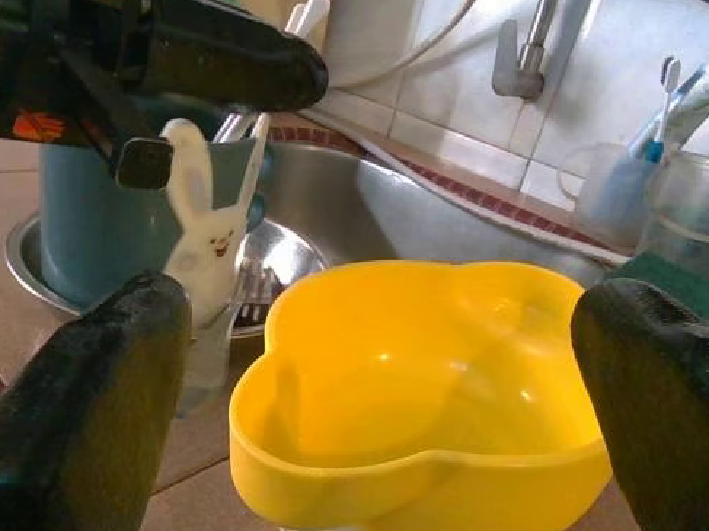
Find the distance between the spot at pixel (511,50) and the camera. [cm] About 56.5 cm.
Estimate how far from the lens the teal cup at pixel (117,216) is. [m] It's roughly 0.212 m from the lens.
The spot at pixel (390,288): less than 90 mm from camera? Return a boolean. false
